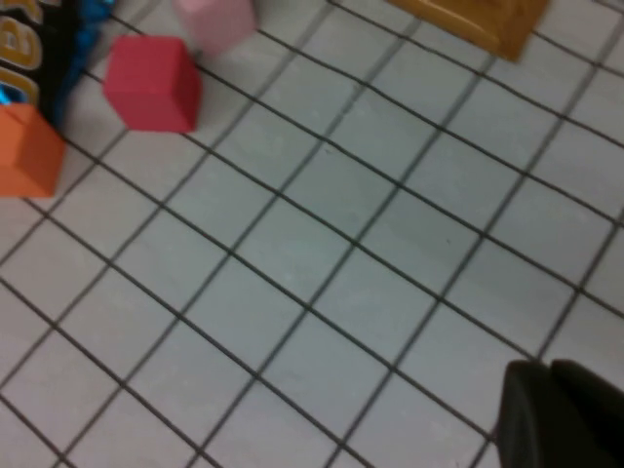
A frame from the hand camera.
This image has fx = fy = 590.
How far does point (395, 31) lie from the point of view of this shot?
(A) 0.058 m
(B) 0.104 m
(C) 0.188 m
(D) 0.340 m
D

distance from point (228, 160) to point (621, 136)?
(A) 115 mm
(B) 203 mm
B

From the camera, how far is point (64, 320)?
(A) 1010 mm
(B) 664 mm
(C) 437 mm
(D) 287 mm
D

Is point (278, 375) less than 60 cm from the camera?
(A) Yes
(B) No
A

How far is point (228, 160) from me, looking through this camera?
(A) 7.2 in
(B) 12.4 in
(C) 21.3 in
B

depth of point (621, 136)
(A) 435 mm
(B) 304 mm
B

